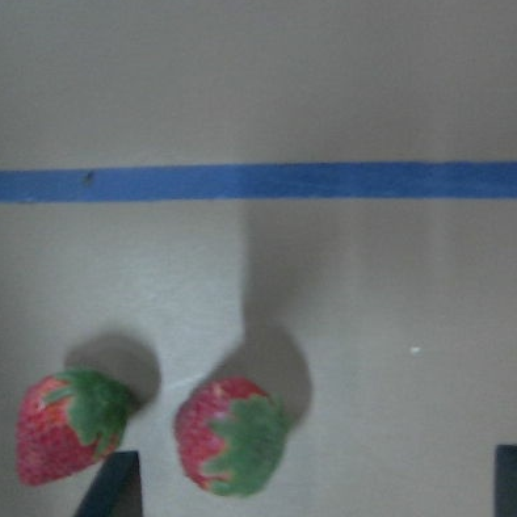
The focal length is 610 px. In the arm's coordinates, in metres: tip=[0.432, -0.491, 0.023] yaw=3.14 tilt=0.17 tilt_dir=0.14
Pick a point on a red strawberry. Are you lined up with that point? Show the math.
Red strawberry: pixel (230, 427)
Going straight down, the gripper lands at: (322, 428)
Error right in the image ≈ -0.022 m
Error up in the image ≈ 0.010 m
Image right, in the arm's axes = (cos(yaw), sin(yaw)) = (cos(3.14), sin(3.14)) = (-1.000, 0.002)
Image up, in the arm's axes = (-sin(yaw), cos(yaw)) = (-0.002, -1.000)
Move = error right · image right + error up · image up = -0.022 · (-1.000, 0.002) + 0.010 · (-0.002, -1.000) = (0.022, -0.010) m
Target = tip + move = (0.432, -0.491) + (0.022, -0.010) = (0.454, -0.501) m
Distance to move = √(0.022² + (-0.010)²) = 0.024 m
Lined up (within 0.02 m)? 0.024 ≥ 0.02, so no
